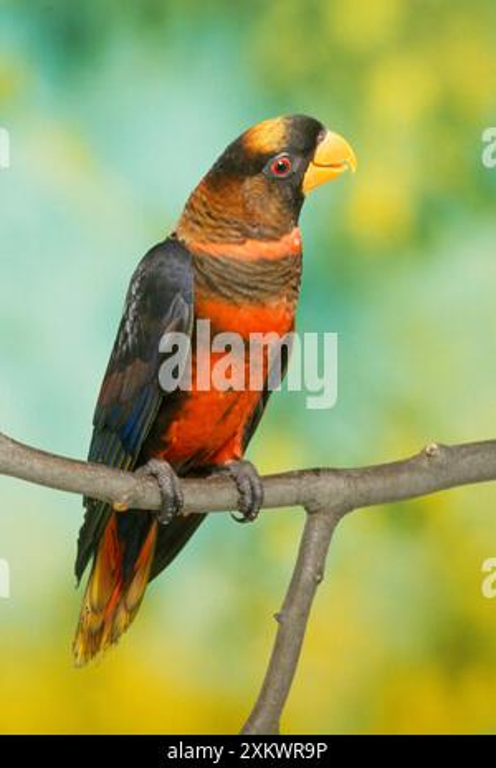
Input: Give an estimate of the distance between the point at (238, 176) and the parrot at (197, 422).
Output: 0.097 meters
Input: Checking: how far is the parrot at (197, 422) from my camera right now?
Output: 0.689 meters
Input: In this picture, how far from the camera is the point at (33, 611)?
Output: 0.751 meters
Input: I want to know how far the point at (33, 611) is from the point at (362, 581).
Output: 0.142 meters
